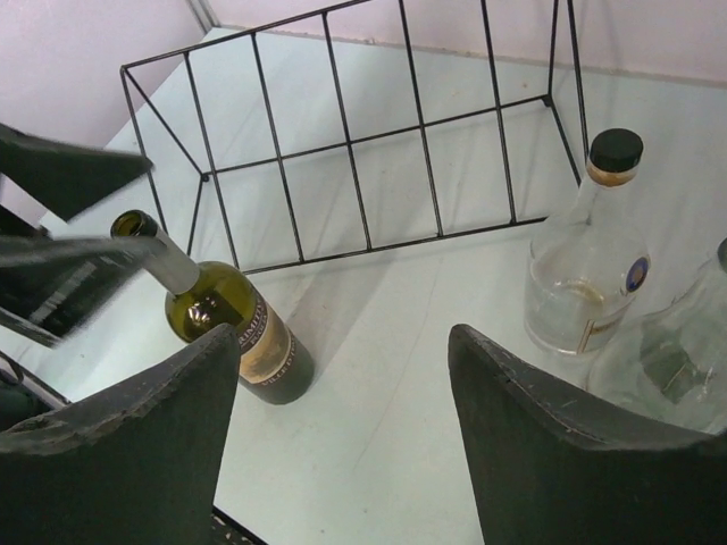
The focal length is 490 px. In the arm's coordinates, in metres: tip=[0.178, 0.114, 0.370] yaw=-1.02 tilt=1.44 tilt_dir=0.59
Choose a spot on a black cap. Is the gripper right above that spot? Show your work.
Black cap: pixel (618, 147)
Where the gripper would land: (450, 491)
Gap right in the picture: about 0.140 m
Gap up in the picture: about 0.153 m
Picture right, in the arm's axes = (cos(yaw), sin(yaw)) = (cos(-1.02), sin(-1.02)) = (0.523, -0.852)
Picture up, in the arm's axes = (-sin(yaw), cos(yaw)) = (0.852, 0.523)
Move = gap right * picture right + gap up * picture up = 0.140 * (0.523, -0.852) + 0.153 * (0.852, 0.523) = (0.204, -0.039) m
New position = tip + move = (0.178, 0.114) + (0.204, -0.039) = (0.382, 0.075) m
Distance to move = sqrt(0.204^2 + (-0.039)^2) = 0.208 m
Lined up (within 0.02 m)? 0.208 >= 0.02, so no
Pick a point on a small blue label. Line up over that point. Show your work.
Small blue label: pixel (638, 269)
Where the gripper would land: (450, 491)
Gap right in the picture: about 0.166 m
Gap up in the picture: about 0.127 m
Picture right, in the arm's axes = (cos(yaw), sin(yaw)) = (cos(-1.02), sin(-1.02)) = (0.523, -0.852)
Picture up, in the arm's axes = (-sin(yaw), cos(yaw)) = (0.852, 0.523)
Move = gap right * picture right + gap up * picture up = 0.166 * (0.523, -0.852) + 0.127 * (0.852, 0.523) = (0.195, -0.075) m
New position = tip + move = (0.178, 0.114) + (0.195, -0.075) = (0.373, 0.039) m
Distance to move = sqrt(0.195^2 + (-0.075)^2) = 0.209 m
Lined up before the move (within 0.02 m)? 0.209 >= 0.02, so no
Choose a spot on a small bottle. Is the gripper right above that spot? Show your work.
Small bottle: pixel (666, 371)
Where the gripper would land: (450, 491)
Gap right in the picture: about 0.144 m
Gap up in the picture: about 0.035 m
Picture right, in the arm's axes = (cos(yaw), sin(yaw)) = (cos(-1.02), sin(-1.02)) = (0.523, -0.852)
Picture up, in the arm's axes = (-sin(yaw), cos(yaw)) = (0.852, 0.523)
Move = gap right * picture right + gap up * picture up = 0.144 * (0.523, -0.852) + 0.035 * (0.852, 0.523) = (0.105, -0.104) m
New position = tip + move = (0.178, 0.114) + (0.105, -0.104) = (0.283, 0.010) m
Distance to move = sqrt(0.105^2 + (-0.104)^2) = 0.148 m
Lined up (within 0.02 m)? 0.148 >= 0.02, so no
